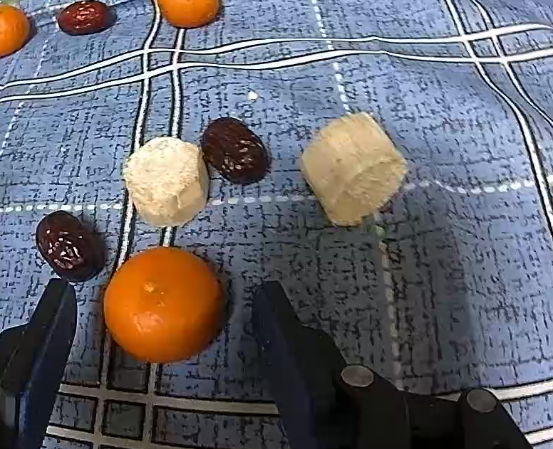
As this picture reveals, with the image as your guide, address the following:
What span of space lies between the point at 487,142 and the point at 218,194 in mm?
104

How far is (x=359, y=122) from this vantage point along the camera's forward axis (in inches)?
5.08

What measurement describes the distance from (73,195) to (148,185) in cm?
4.2

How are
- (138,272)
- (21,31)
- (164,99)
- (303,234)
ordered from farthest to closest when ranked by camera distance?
(21,31) → (164,99) → (303,234) → (138,272)

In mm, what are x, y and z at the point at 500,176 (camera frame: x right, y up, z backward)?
(84, 15, -145)

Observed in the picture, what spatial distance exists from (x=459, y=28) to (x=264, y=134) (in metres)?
0.12

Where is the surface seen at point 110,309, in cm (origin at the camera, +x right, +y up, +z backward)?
(-4.4, -2.4, -11.2)

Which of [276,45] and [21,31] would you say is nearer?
[276,45]

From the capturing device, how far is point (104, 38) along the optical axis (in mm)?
205

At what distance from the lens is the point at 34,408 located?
0.07 m

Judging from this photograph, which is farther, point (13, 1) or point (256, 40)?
point (13, 1)

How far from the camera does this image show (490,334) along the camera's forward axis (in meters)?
0.12

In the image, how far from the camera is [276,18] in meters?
0.20

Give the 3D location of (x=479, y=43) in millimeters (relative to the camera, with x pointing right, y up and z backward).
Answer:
(102, 80, -180)

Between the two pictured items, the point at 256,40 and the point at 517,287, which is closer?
the point at 517,287

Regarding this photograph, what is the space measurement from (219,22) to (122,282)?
15.4 centimetres

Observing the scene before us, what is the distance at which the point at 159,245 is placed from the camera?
0.15m

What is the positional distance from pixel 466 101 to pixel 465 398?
122mm

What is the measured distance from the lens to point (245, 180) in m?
0.15

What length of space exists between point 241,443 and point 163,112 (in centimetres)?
13.3

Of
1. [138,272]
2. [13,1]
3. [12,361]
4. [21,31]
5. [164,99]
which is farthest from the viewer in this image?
[13,1]

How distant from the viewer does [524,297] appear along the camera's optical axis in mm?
124

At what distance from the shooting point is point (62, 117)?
0.18 meters
